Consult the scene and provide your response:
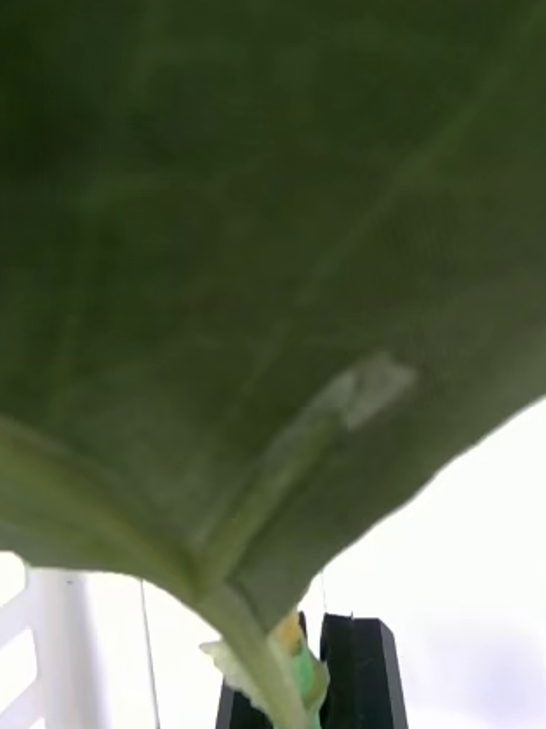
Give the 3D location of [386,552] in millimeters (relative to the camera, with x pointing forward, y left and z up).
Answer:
(173, -28, -46)

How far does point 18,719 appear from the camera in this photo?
182 mm

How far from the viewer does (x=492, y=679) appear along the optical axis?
6.73 inches

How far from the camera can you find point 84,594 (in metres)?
0.200

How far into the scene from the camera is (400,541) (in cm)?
17.2

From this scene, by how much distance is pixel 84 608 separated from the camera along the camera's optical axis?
0.657 feet

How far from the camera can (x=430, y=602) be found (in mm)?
172

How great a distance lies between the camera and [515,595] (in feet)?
0.542

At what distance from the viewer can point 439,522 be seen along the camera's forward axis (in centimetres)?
16.8

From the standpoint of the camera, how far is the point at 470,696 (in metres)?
0.173
